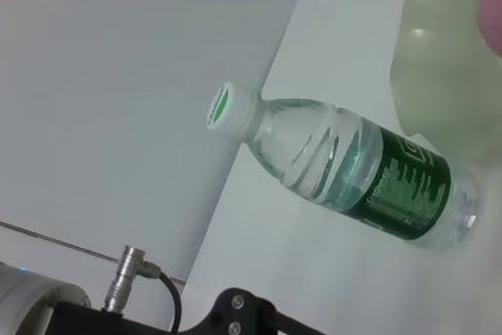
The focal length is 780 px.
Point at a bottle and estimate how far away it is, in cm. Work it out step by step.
Location: (353, 168)
Endpoints: (213, 99), (472, 224)
Span in pixels = √((472 − 213)² + (224 − 99)²) = 288 px
True span ≈ 17.8 cm
Depth = focal length × true span ÷ span in pixels = 780 × 17.8 ÷ 288 = 48.2 cm
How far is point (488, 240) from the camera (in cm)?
47.2
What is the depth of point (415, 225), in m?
0.473
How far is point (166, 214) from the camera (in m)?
0.871
